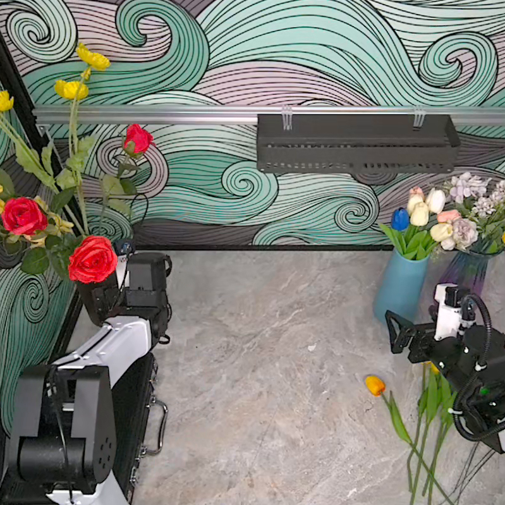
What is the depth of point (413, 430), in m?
0.91
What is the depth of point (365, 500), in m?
0.83
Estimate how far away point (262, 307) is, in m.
1.12
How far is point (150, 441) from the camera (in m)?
0.90
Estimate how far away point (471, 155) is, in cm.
106.8
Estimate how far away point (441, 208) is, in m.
0.88
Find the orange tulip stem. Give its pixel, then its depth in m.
(375, 385), 0.951 m
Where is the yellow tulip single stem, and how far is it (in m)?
(430, 397), 0.942 m
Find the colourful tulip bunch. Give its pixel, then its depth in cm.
(424, 220), 86.0 cm
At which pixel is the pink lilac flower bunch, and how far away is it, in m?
(487, 213), 0.898 m
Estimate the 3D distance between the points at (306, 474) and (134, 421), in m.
0.34
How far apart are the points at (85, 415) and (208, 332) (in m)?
0.58
